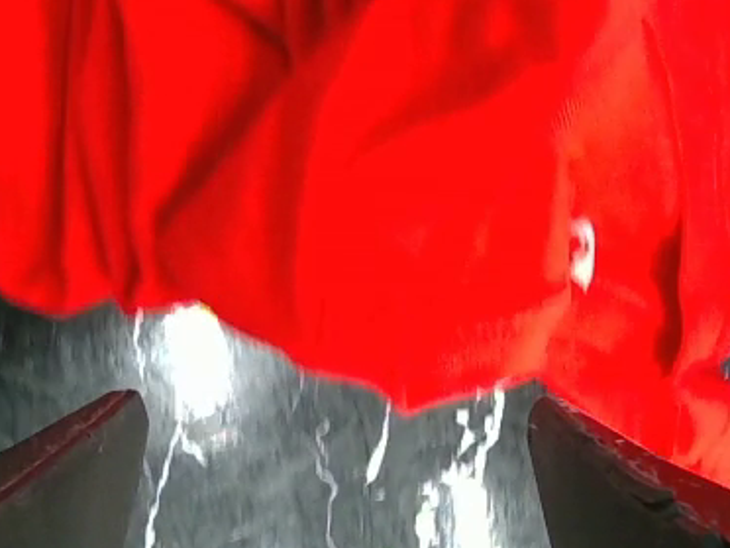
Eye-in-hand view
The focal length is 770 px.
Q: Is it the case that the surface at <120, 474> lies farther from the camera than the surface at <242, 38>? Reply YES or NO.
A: NO
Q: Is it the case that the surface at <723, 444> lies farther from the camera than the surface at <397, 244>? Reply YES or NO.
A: YES
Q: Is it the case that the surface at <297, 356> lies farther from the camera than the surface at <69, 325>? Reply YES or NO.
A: NO
